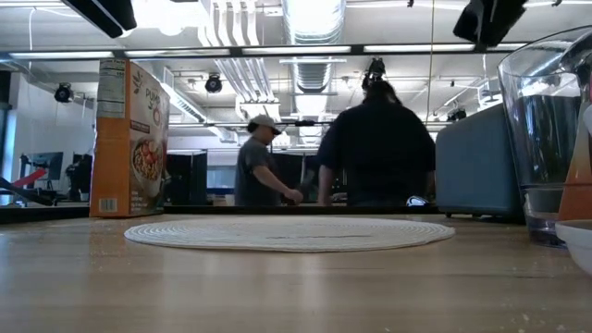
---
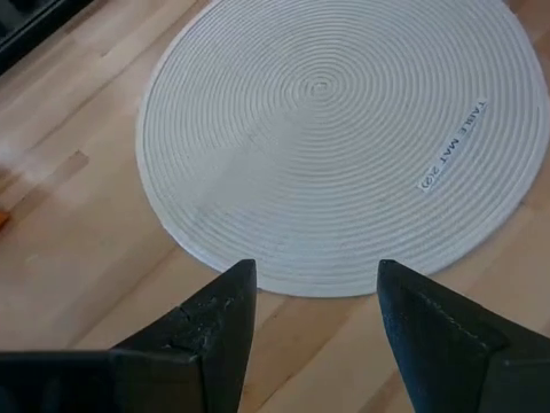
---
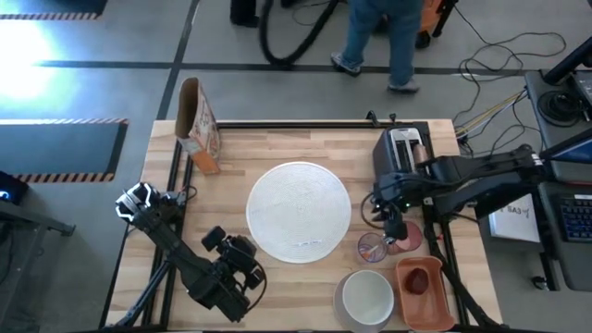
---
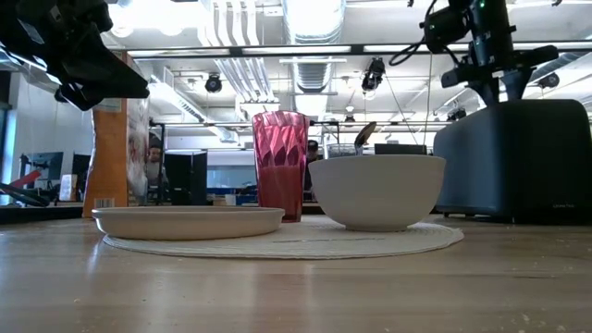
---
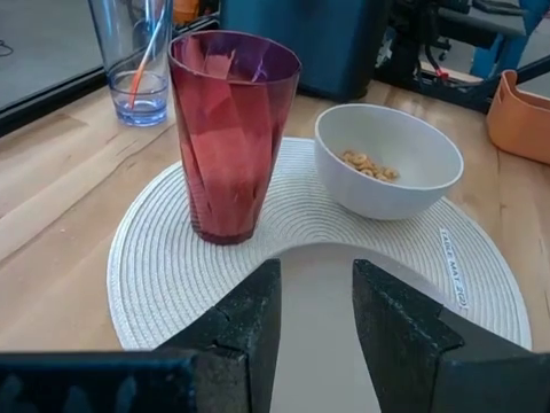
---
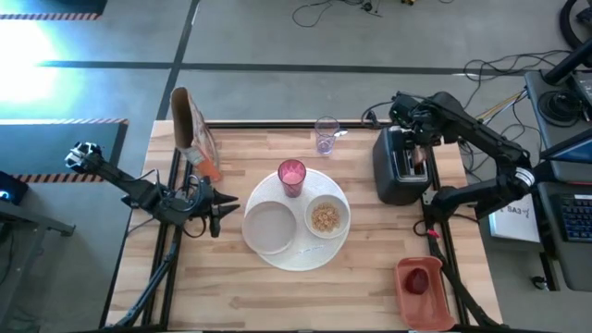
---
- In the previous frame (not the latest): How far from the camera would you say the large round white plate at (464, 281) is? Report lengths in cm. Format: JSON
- {"estimate_cm": 33.8}
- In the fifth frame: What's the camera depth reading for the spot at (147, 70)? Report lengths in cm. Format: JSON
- {"estimate_cm": 42.1}
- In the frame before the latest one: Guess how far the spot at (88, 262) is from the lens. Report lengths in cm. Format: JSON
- {"estimate_cm": 29.9}
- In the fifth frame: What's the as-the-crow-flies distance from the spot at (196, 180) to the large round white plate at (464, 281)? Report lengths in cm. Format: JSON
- {"estimate_cm": 25.8}
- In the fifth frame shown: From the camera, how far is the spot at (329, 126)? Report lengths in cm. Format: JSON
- {"estimate_cm": 40.1}
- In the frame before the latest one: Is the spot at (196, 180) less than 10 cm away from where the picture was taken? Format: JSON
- {"estimate": false}
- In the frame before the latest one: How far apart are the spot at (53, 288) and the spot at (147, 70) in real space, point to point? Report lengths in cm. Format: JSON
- {"estimate_cm": 25.8}
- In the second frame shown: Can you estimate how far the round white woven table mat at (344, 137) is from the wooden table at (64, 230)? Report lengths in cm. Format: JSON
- {"estimate_cm": 27.1}
